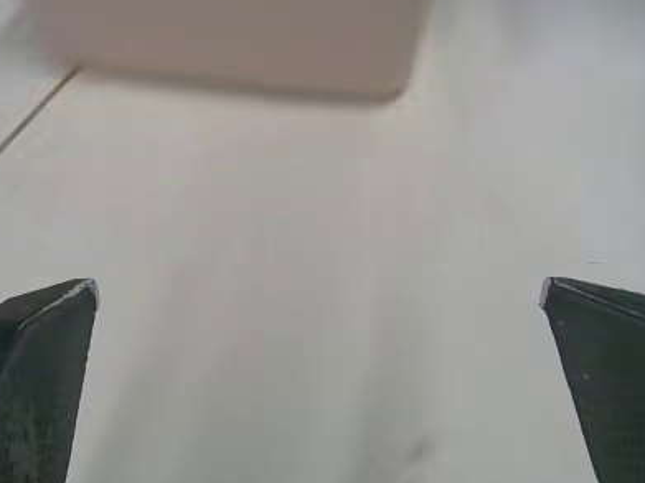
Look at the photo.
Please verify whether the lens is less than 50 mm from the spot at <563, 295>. No.
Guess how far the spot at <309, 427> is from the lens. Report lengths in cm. It's roughly 22.5 cm from the lens.
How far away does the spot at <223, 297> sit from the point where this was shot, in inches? That's 10.5 in.
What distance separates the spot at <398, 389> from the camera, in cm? 23.7 cm or so.
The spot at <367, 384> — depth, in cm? The camera is 23.8 cm from the spot at <367, 384>.
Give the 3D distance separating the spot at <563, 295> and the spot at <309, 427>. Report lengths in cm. Somewhere around 14.5 cm.
